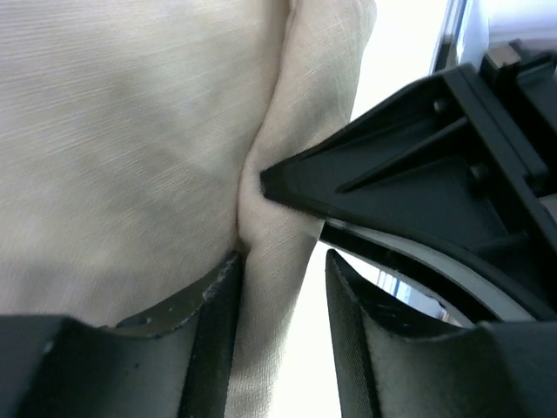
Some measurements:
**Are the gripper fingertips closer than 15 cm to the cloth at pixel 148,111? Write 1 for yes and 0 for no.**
1

